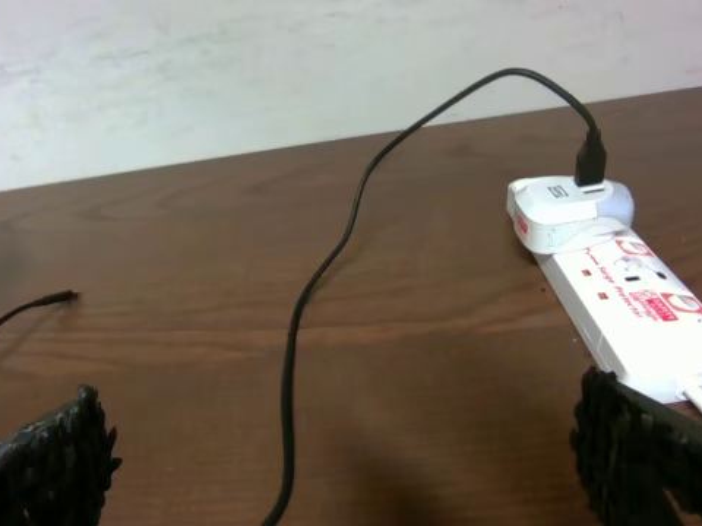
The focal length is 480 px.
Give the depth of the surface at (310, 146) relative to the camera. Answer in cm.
58.7 cm
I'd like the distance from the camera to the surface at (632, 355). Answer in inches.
9.9 in
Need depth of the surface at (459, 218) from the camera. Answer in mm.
414 mm
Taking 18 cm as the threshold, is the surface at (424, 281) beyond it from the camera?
yes
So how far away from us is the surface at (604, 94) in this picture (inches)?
22.6 in
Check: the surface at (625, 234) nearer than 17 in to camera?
yes
